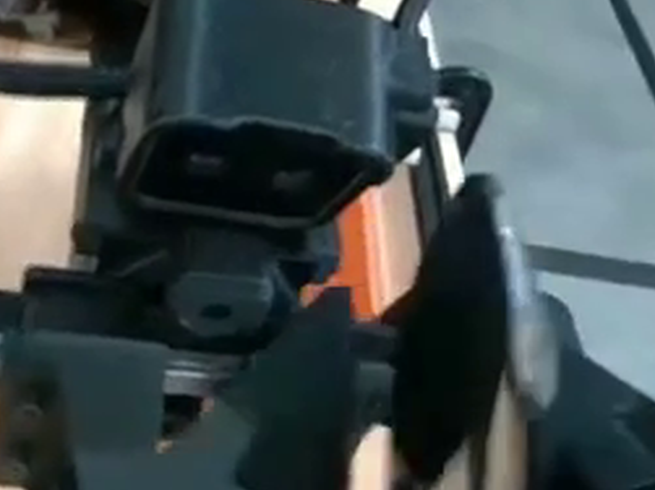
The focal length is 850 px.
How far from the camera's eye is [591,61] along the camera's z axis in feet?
7.842

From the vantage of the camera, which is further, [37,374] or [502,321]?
[37,374]

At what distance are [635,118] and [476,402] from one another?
2.330m

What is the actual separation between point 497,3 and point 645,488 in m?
2.578

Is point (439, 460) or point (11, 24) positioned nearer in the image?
point (439, 460)

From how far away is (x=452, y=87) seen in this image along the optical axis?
631 mm

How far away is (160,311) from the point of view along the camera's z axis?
0.608ft

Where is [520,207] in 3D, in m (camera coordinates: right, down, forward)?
(0.432, -0.087, 1.897)

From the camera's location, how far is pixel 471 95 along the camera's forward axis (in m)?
0.638

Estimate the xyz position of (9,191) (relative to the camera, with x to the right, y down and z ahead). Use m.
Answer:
(-0.190, -0.032, 0.507)

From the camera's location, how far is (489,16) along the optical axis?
7.918 ft

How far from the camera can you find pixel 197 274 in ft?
0.592

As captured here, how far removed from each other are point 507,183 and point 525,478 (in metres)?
1.910

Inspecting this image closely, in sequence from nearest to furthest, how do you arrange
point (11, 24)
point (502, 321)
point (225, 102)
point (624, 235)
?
1. point (502, 321)
2. point (225, 102)
3. point (11, 24)
4. point (624, 235)

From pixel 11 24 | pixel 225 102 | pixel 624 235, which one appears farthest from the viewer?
pixel 624 235

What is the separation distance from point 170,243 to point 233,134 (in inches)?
1.55

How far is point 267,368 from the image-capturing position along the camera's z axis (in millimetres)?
81

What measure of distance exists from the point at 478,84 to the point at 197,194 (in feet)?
1.619

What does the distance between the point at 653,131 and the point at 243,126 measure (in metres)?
2.265

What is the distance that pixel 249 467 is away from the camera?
63 millimetres

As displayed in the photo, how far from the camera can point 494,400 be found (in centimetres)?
8.7

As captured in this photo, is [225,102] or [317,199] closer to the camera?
[225,102]

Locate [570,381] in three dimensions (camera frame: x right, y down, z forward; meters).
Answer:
(0.023, 0.013, 0.080)
